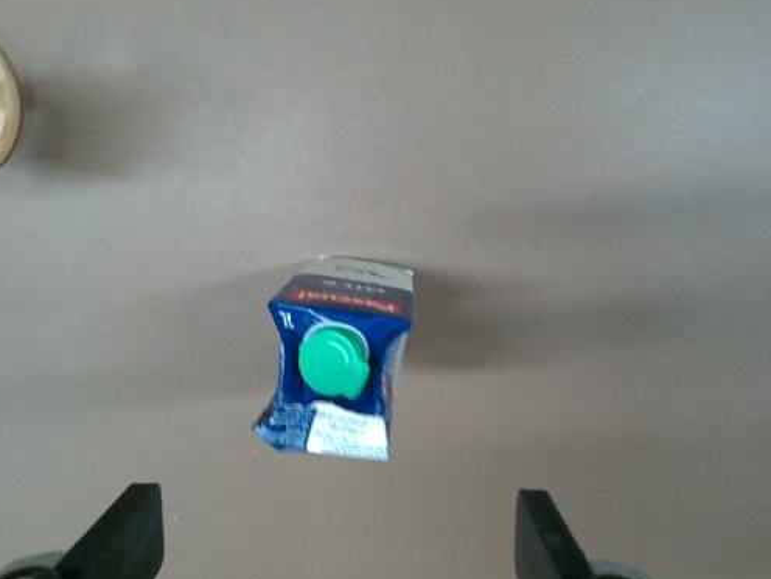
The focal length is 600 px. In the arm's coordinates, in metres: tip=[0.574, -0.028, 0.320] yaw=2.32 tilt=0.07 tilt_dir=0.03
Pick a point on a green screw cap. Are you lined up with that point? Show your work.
Green screw cap: at (333, 357)
Where the gripper would land: (368, 387)
Offset right in the image ≈ -0.016 m
Offset up in the image ≈ 0.016 m
Image right, in the arm's axes = (cos(yaw), sin(yaw)) = (cos(2.32), sin(2.32)) = (-0.681, 0.732)
Image up, in the arm's axes = (-sin(yaw), cos(yaw)) = (-0.732, -0.681)
Move = offset right × image right + offset up × image up = -0.016 × (-0.681, 0.732) + 0.016 × (-0.732, -0.681) = (-0.001, -0.023) m
Goal = tip + move = (0.574, -0.028) + (-0.001, -0.023) = (0.573, -0.051) m
Distance to move = √((-0.001)² + (-0.023)²) = 0.023 m
Lined up (within 0.02 m)? 0.023 ≥ 0.02, so no
